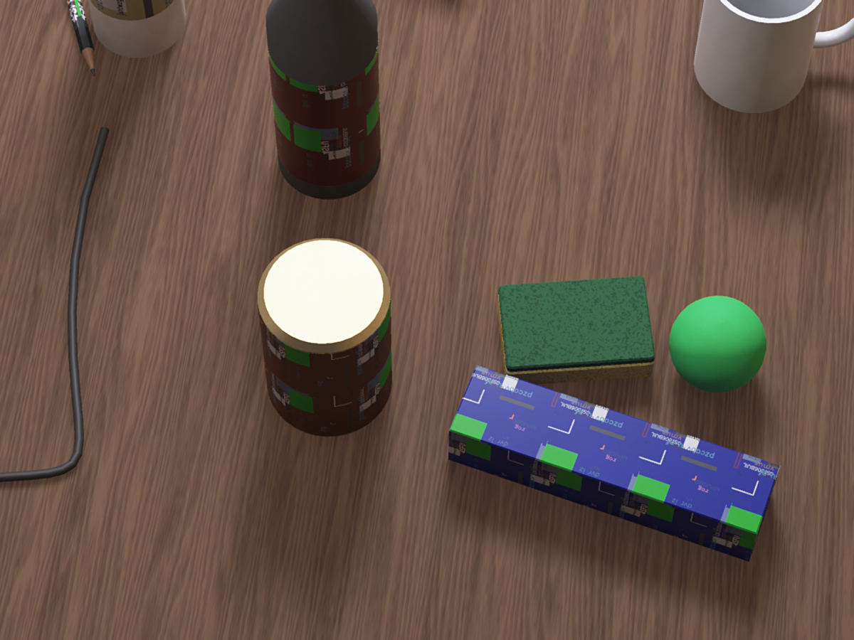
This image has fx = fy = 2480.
> Distance of the sponge at column 576, row 330 from camera < 3.3 feet? Reply YES or NO.
NO
> Depth reading at the ball at column 717, row 344? Tell me briefly.
That's 4.7 feet.
> Is the point at column 324, row 416 in excess of 2 feet from the lens? Reply YES or NO.
YES
> what depth is the can at column 326, row 336 at
Tell me briefly.
Around 4.5 feet.
> How far back from the lens is the box at column 612, row 462? Tell me briefly.
Depth: 4.6 feet.
> What depth would a depth sensor at the camera report for the point at column 124, row 117? Tell me briefly.
About 5.1 feet from the camera.
> From this vantage point, how far off is the point at column 417, row 341? Tell me briefly.
4.9 feet.
